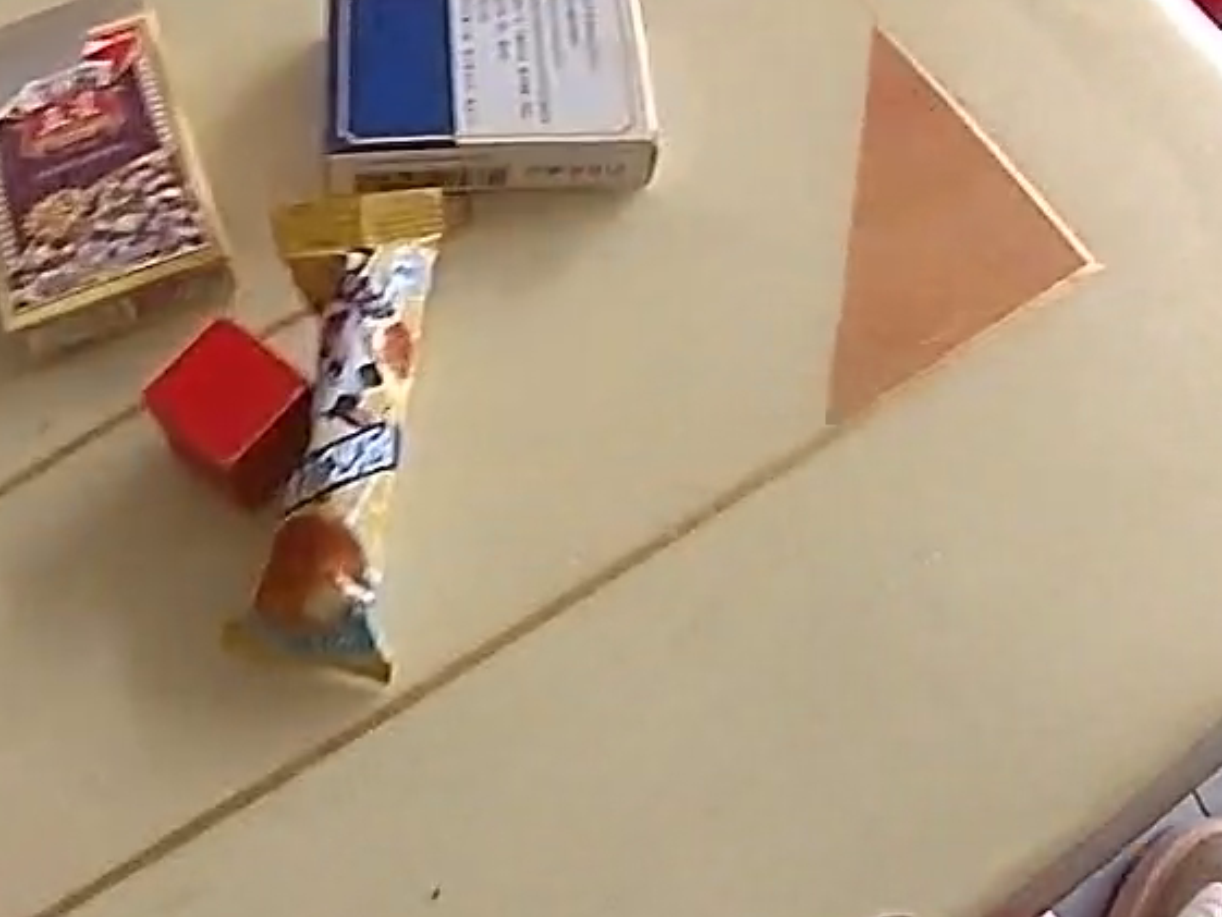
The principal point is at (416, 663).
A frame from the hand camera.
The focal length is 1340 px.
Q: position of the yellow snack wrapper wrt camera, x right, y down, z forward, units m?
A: [-0.018, -0.033, 0.296]
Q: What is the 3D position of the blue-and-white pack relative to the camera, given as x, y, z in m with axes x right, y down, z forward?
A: [0.016, -0.141, 0.335]
